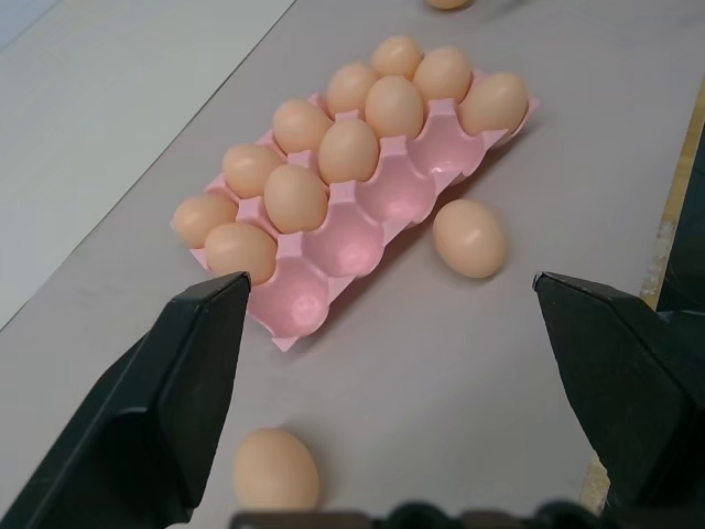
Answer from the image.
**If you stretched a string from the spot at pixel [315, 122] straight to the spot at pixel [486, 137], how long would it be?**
4.5 inches

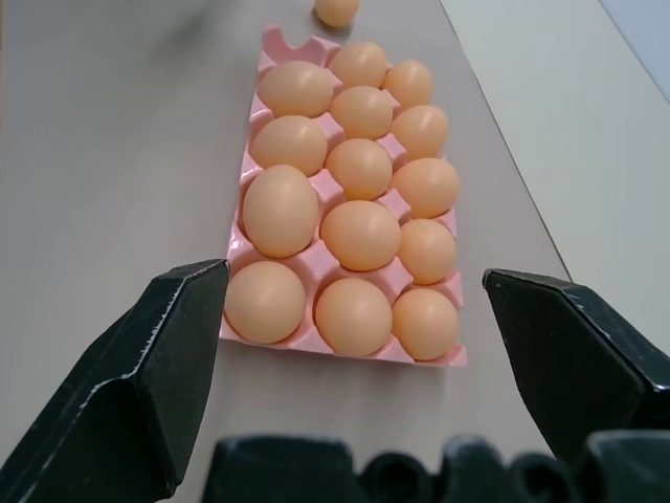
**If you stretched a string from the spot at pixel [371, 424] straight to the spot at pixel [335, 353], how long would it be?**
1.8 inches

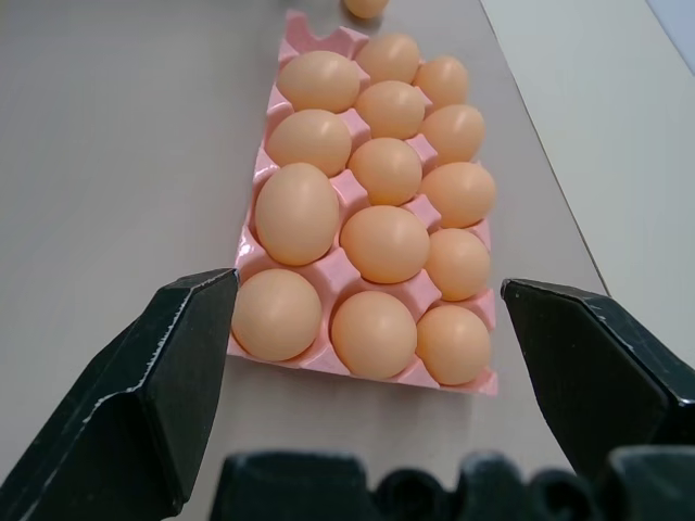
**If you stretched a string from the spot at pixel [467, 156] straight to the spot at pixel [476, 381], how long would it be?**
5.4 inches

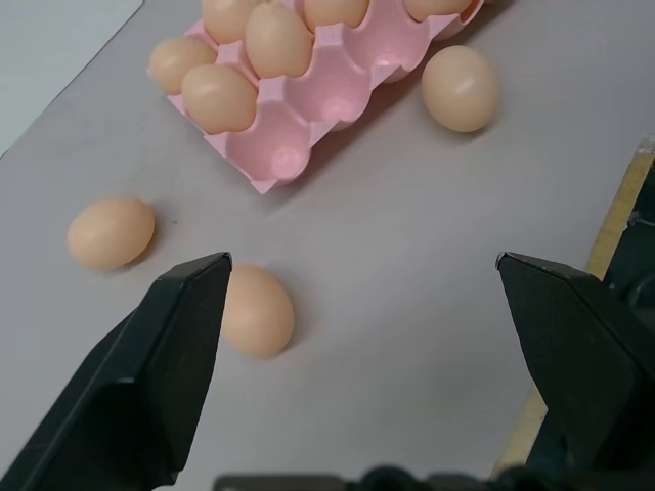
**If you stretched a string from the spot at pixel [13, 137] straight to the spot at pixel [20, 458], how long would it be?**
13.6 inches

